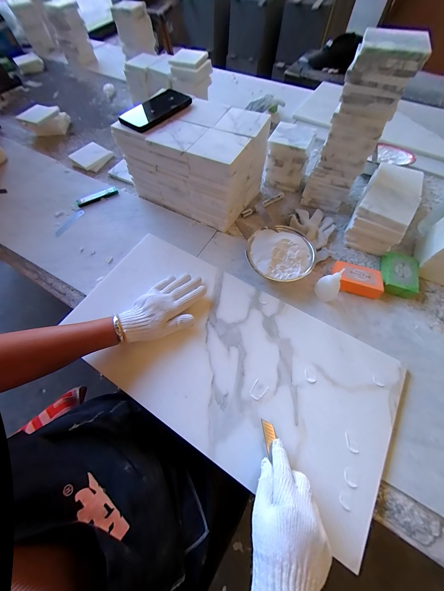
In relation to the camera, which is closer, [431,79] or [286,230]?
[286,230]

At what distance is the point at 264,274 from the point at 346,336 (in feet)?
0.66

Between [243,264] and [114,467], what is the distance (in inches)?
16.88

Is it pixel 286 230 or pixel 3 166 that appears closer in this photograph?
pixel 286 230

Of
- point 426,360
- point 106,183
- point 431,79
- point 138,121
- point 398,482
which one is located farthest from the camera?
point 431,79

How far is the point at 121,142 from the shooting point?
51.3 centimetres

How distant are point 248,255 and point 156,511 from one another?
0.46 meters

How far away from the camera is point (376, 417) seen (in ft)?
1.19

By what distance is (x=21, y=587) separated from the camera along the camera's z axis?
161mm

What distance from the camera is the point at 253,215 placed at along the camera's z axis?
0.60 metres

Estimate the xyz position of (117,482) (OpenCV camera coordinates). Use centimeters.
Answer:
(-14.5, 26.1, 30.7)

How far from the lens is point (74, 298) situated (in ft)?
1.65

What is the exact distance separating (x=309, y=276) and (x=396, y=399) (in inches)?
10.69

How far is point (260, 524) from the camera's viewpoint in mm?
259

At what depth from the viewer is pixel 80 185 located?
2.141ft

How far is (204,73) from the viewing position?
0.74m

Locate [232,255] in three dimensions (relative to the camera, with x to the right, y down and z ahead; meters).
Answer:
(0.026, -0.095, 0.526)

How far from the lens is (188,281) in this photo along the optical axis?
468mm

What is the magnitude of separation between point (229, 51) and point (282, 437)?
2722 mm

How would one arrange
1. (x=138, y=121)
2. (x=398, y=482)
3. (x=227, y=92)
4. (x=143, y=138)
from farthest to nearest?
(x=227, y=92)
(x=138, y=121)
(x=143, y=138)
(x=398, y=482)

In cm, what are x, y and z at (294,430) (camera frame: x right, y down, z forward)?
(11.8, 21.8, 35.8)

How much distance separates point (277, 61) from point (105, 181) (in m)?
2.09

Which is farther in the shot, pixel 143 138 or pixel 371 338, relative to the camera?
pixel 143 138
